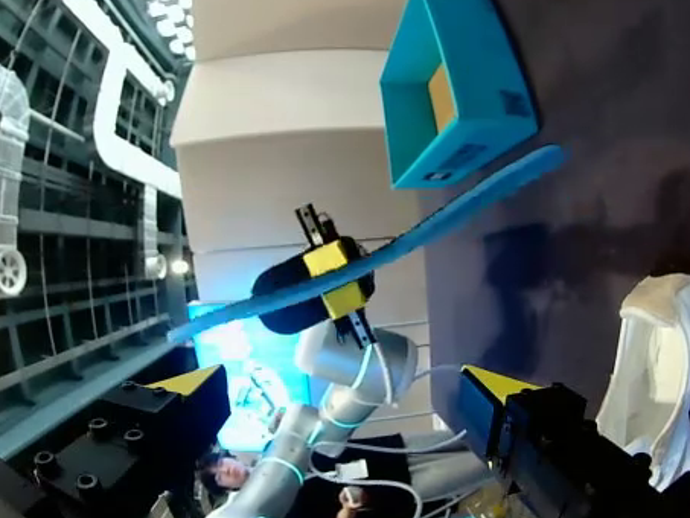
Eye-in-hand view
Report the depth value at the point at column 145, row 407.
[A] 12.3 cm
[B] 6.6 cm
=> B
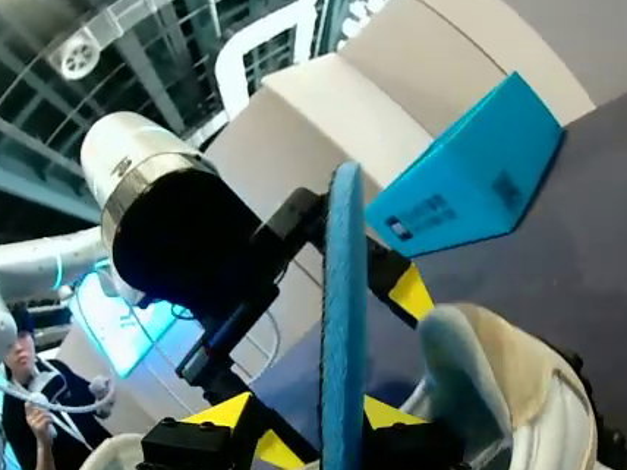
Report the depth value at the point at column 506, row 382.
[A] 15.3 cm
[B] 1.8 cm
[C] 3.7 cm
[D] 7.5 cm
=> D
